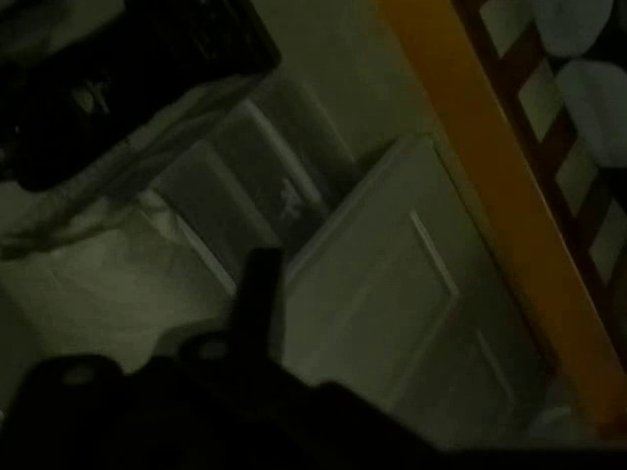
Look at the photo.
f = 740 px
Along the viewing direction, how far away is the footboard at pixel (476, 127)?
A: 0.16 metres B: 0.32 metres C: 1.29 metres D: 0.64 metres
-> D
Quick one: the spot at (570, 355) nearer the lens than the spot at (534, 383)?
A: No B: Yes
-> B
How far away from the viewer does the spot at (448, 304) sit?
A: 5.35 metres B: 3.13 metres C: 1.83 metres
-> C
How distant is the spot at (570, 355) from the footboard at pixel (476, 127)?
A: 0.13 metres B: 0.28 metres
-> B
How far is the spot at (366, 87) from the spot at (534, 383)?
A: 0.93 metres B: 0.49 metres
-> A
